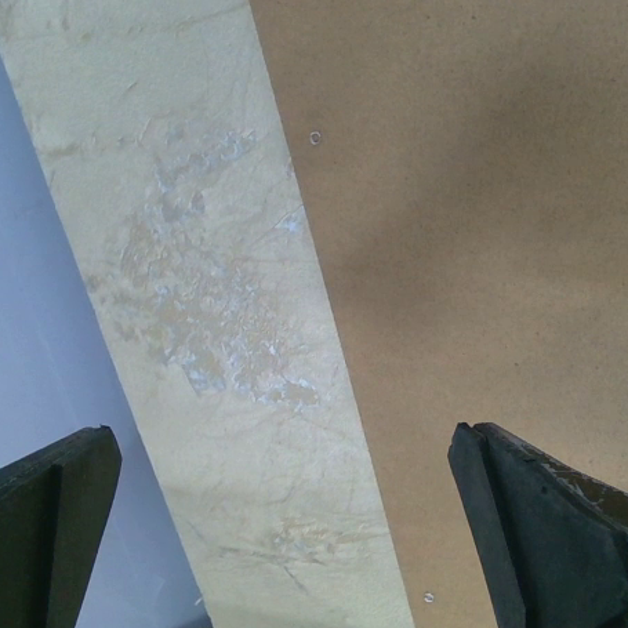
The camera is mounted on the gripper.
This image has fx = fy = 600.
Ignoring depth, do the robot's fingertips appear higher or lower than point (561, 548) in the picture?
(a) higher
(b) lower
(a)
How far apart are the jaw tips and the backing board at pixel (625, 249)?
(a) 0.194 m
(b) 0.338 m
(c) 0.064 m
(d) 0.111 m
(d)
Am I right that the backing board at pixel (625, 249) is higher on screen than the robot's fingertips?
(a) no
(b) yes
(b)
